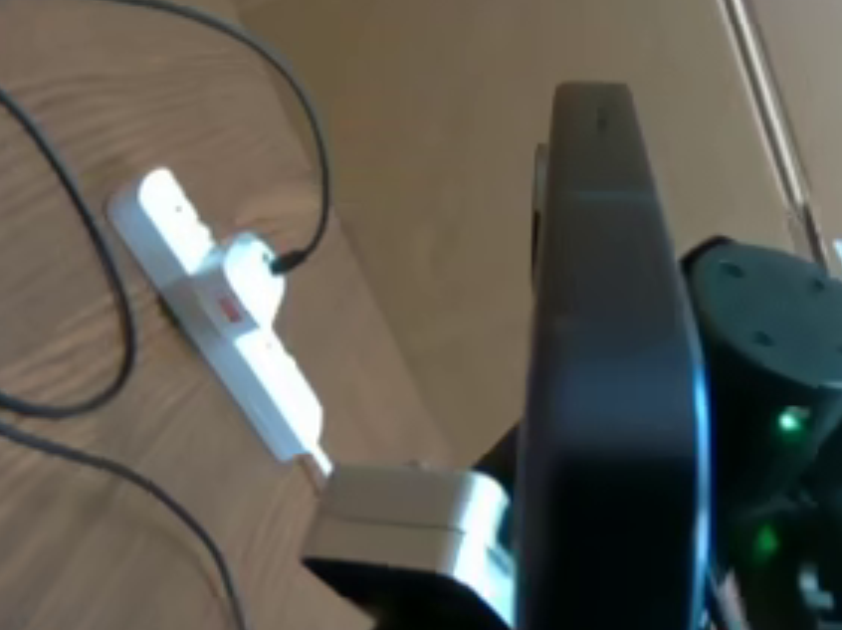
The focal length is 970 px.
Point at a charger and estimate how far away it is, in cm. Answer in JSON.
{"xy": [216, 282], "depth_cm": 58.0}
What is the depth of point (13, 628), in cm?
38.5
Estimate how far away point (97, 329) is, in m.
0.513
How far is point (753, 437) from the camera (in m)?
0.249
